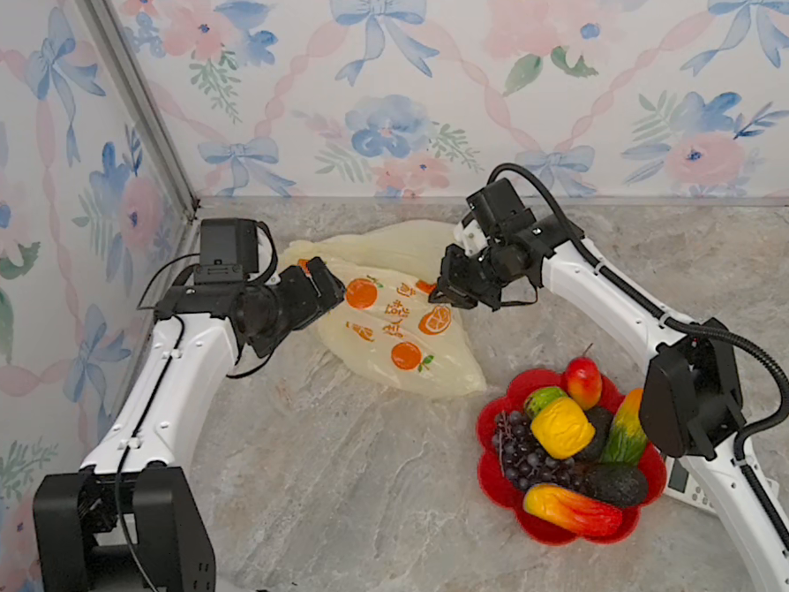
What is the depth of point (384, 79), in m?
1.09
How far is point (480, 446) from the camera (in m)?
0.90
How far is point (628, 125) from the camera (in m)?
1.16
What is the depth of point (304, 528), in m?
0.86
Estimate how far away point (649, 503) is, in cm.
83.2
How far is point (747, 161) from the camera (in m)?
1.23
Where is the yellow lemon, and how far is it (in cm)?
(563, 429), 83.3 cm
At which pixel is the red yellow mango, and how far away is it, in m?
(562, 506), 0.810 m
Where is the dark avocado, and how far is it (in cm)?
(620, 482), 82.9 cm
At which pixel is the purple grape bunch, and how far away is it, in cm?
(522, 456), 88.3 cm
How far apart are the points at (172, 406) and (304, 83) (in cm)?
72.3
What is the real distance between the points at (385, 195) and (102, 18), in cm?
53.9
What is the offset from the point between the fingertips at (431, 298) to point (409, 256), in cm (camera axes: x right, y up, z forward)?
-3.7, 6.4, 6.2
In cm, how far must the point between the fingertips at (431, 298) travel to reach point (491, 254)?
16.2
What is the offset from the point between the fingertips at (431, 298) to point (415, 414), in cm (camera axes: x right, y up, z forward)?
-2.2, -16.9, -3.2
